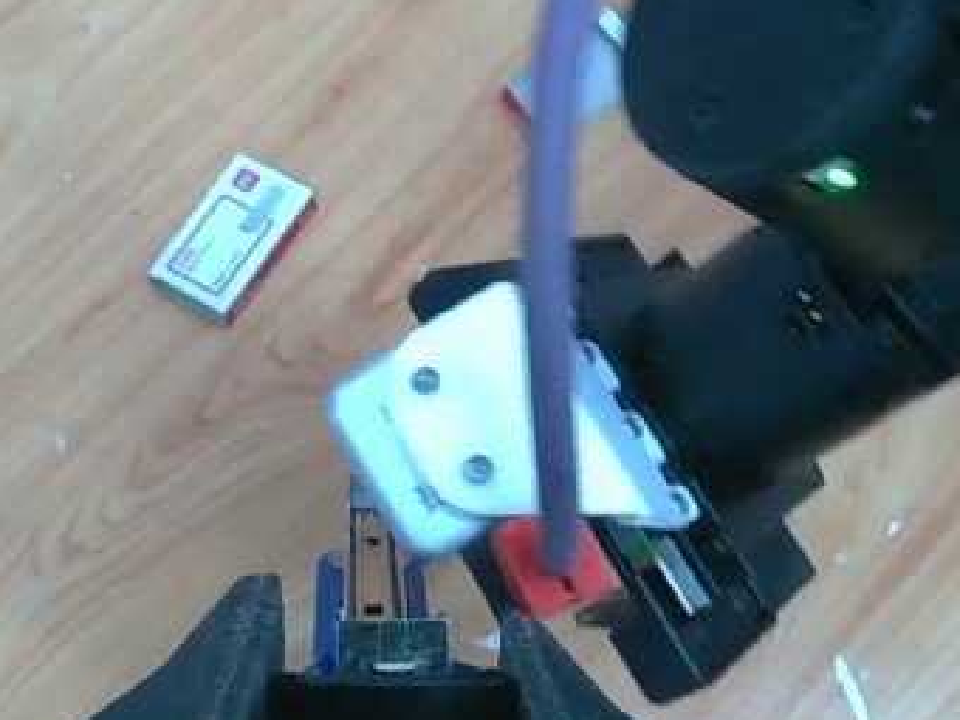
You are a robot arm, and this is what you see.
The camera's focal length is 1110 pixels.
estimated width of the red-and-white box at (255,210): 41 mm
sensor-to-red-and-white box at (255,210) distance: 467 mm
